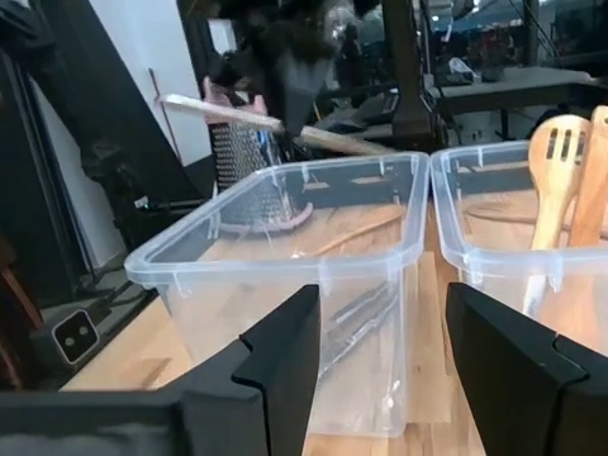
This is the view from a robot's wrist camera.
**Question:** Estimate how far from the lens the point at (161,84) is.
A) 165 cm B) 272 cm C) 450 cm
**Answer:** C) 450 cm

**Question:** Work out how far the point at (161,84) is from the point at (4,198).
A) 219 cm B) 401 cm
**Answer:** A) 219 cm

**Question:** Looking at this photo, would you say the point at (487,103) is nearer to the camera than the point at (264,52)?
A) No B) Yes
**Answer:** A) No

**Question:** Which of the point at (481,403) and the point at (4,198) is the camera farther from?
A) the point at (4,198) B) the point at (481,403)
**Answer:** A) the point at (4,198)

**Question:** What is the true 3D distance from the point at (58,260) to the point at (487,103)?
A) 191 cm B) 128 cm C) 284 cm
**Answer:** C) 284 cm

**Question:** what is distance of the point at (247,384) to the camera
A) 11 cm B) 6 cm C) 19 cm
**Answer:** B) 6 cm

